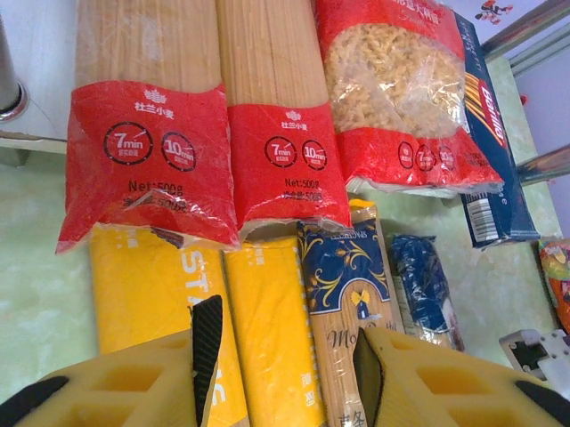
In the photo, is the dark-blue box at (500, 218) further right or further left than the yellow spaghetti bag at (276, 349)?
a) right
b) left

a) right

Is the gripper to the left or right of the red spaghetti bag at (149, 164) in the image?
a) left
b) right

b) right

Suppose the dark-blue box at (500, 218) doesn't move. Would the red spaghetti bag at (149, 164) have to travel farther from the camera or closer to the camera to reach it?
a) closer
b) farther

b) farther

